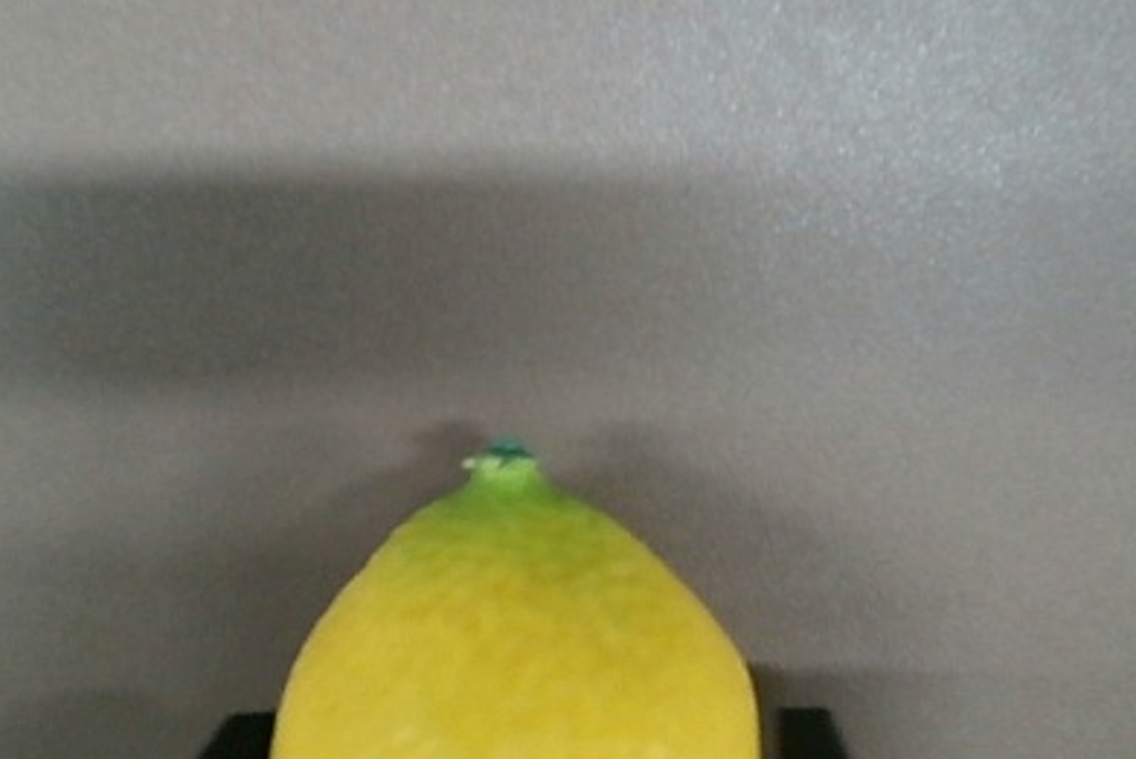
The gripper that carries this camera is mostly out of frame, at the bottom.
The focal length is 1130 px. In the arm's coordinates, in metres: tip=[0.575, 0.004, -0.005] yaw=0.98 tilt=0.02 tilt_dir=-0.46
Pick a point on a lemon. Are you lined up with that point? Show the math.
Lemon: at (512, 716)
Where the gripper would land: (531, 748)
Error right in the picture ≈ 0.001 m
Error up in the picture ≈ 0.029 m
Picture right, in the arm's axes = (cos(yaw), sin(yaw)) = (cos(0.98), sin(0.98)) = (0.557, 0.830)
Picture up, in the arm's axes = (-sin(yaw), cos(yaw)) = (-0.830, 0.557)
Move = error right × picture right + error up × picture up = 0.001 × (0.557, 0.830) + 0.029 × (-0.830, 0.557) = (-0.024, 0.017) m
New position = tip + move = (0.575, 0.004) + (-0.024, 0.017) = (0.551, 0.021) m
Distance to move = √((-0.024)² + 0.017²) = 0.029 m
Lined up (within 0.02 m)? 0.029 ≥ 0.02, so no
